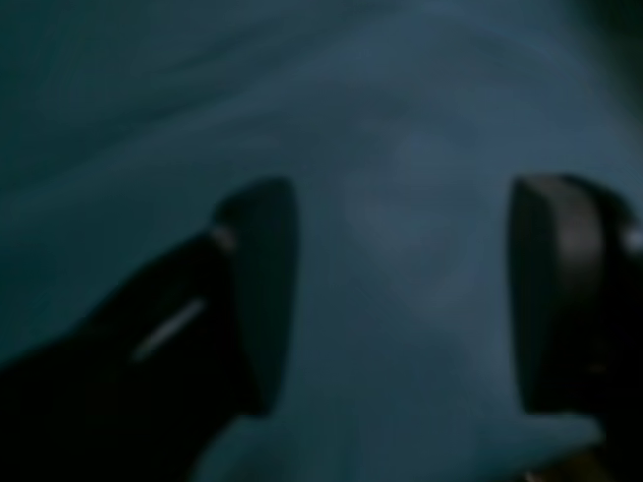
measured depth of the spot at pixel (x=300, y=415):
19.9 centimetres
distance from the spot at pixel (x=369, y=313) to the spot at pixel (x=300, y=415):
4.5 centimetres
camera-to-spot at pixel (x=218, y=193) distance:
20.4 centimetres
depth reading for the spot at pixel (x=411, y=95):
18.7 centimetres
